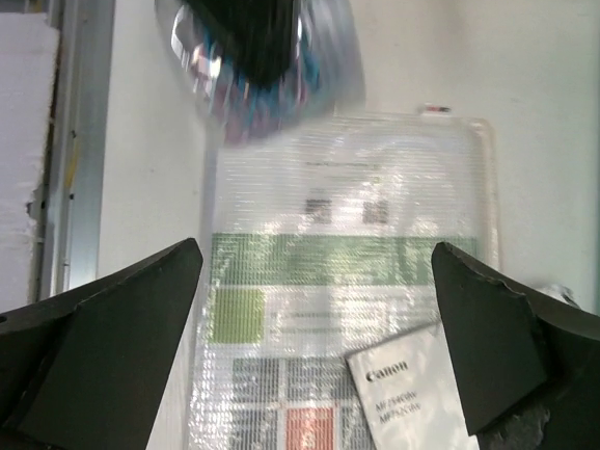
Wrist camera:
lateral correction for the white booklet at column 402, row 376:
right
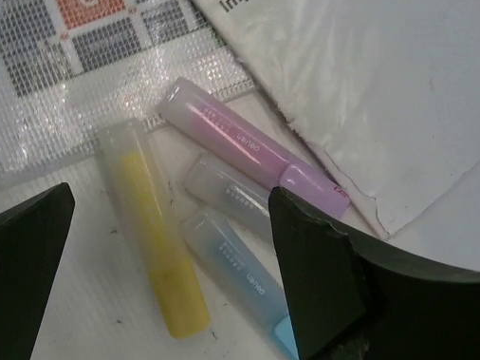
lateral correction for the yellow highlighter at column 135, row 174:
left
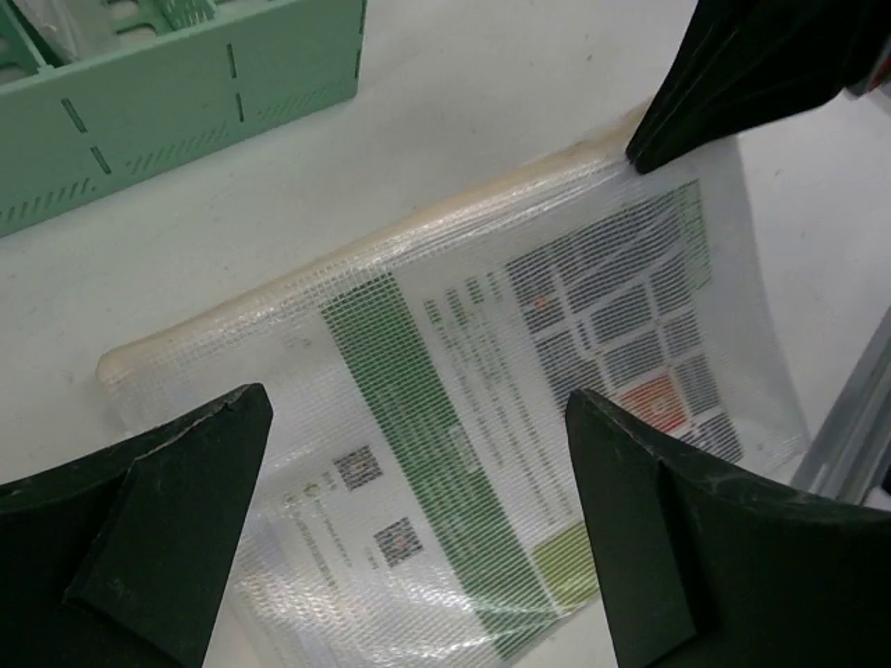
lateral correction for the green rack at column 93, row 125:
left
